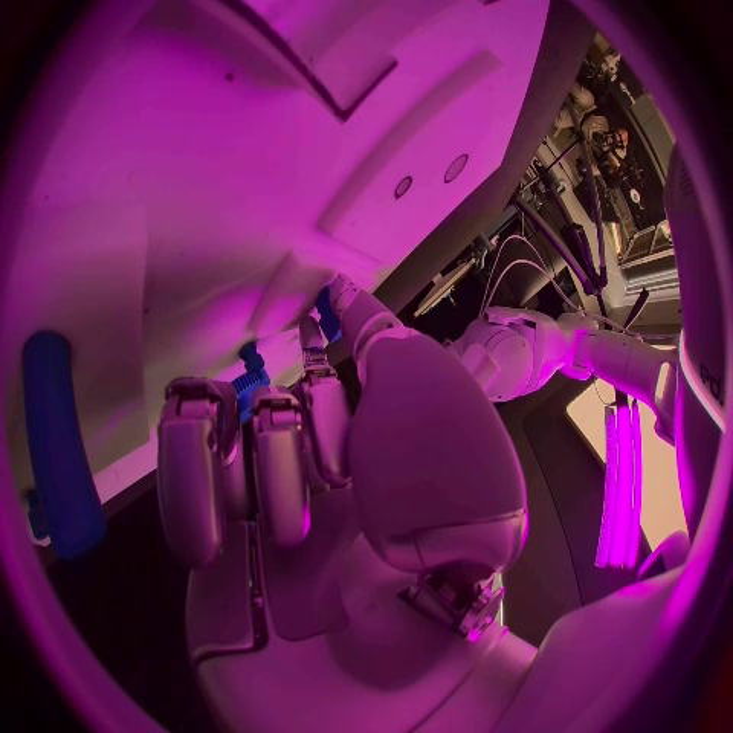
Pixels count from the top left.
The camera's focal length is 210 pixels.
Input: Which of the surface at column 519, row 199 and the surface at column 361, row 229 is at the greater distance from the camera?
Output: the surface at column 519, row 199
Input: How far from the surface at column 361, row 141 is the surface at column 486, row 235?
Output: 1.281m
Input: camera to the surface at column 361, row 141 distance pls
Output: 0.063m
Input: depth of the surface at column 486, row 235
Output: 0.971m
